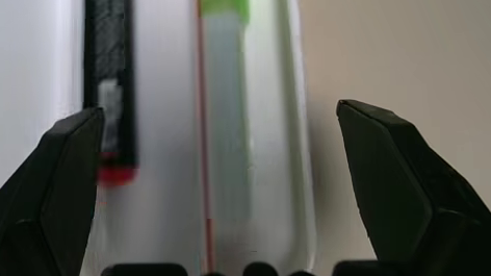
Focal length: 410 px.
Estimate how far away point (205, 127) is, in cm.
15.3
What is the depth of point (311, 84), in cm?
16.2
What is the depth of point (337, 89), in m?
0.160
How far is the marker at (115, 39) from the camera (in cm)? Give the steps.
Physical size ≈ 1.9 cm
Opposite edges: (86, 40), (133, 39)
Apparent size = √((133 - 86)² + (40 - 39)²) = 47 px
Distance from the camera = focal length · physical size / apparent size = 410 · 1.9 / 47 = 16.6 cm
